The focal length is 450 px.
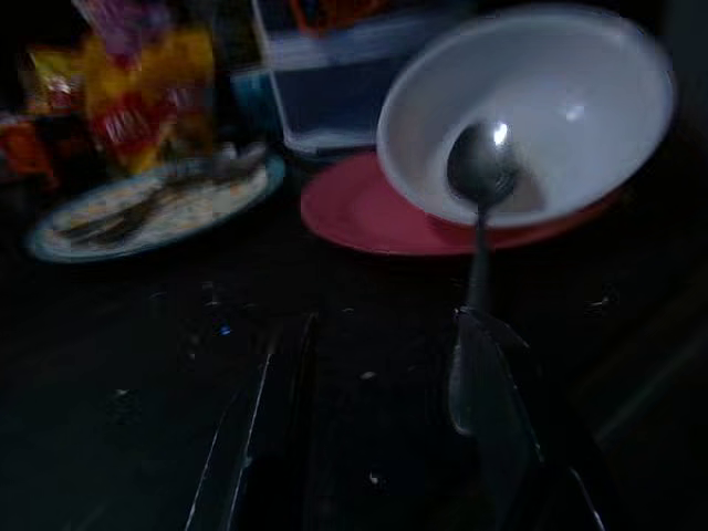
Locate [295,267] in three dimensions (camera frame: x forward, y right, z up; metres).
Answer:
(0.283, -0.033, -0.005)

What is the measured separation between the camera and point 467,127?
0.27m

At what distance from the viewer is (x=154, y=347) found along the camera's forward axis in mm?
238

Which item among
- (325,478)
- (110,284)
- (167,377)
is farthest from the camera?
(110,284)

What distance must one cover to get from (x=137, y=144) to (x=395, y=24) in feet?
0.96

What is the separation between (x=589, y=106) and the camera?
0.24 m

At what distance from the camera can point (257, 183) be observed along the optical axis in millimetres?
393

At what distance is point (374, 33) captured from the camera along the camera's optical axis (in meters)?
0.38

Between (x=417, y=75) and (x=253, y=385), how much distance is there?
24.3cm

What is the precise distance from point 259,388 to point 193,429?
0.13 metres

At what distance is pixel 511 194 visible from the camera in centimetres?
23.9

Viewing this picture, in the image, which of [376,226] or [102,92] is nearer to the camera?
[376,226]

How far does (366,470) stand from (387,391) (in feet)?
0.12

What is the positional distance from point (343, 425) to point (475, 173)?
154 mm

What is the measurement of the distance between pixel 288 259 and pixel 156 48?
0.34m

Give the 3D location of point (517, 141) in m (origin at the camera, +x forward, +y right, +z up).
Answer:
(0.259, 0.099, 0.068)

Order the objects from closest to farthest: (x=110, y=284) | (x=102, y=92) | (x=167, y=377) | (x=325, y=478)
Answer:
(x=325, y=478), (x=167, y=377), (x=110, y=284), (x=102, y=92)

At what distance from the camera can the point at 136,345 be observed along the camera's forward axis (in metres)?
0.24

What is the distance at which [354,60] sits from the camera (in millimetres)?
398

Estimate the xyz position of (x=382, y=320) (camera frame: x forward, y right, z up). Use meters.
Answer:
(0.222, 0.017, -0.031)

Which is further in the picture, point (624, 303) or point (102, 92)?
point (102, 92)

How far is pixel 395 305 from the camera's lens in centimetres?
22.9

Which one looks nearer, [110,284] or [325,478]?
[325,478]
